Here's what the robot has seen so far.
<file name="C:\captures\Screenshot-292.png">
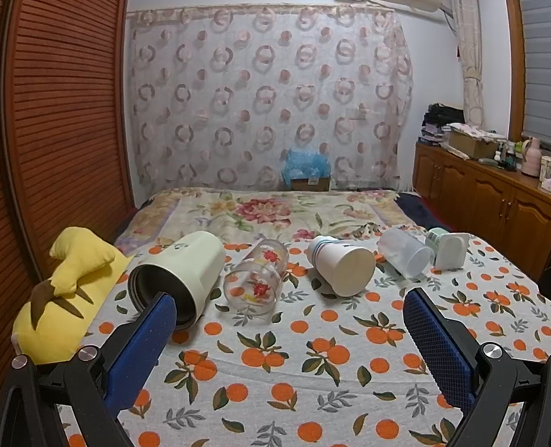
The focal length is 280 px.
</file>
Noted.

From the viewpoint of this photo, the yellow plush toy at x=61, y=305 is 41.8 centimeters away.
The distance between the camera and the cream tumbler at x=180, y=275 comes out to 27.7 centimeters.
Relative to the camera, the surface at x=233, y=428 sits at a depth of 19.5 centimeters.
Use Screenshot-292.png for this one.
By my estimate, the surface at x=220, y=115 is 207.7 centimeters from the camera.
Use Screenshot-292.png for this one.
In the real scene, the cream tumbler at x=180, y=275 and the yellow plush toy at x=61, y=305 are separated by 36.9 centimeters, point to point.
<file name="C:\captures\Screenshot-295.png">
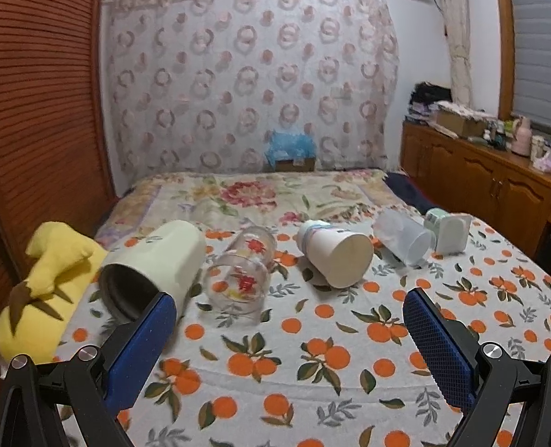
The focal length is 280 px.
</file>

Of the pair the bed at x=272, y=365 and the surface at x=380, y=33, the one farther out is the surface at x=380, y=33.
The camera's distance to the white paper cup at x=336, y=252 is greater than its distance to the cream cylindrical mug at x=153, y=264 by 6.0 centimeters.
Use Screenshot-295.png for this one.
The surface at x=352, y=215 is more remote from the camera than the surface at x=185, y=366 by 80.5 centimeters.
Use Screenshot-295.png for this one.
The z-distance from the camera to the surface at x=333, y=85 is 199.0 centimeters.
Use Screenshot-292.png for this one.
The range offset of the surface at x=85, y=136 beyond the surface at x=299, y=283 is 48.9 centimeters.
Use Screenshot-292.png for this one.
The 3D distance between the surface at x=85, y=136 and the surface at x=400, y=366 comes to 118.9 centimeters.
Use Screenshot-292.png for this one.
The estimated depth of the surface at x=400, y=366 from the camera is 24.7 centimeters.
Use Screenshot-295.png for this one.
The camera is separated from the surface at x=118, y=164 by 207.9 centimeters.
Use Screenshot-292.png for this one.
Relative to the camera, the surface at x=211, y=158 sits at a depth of 220.9 centimeters.
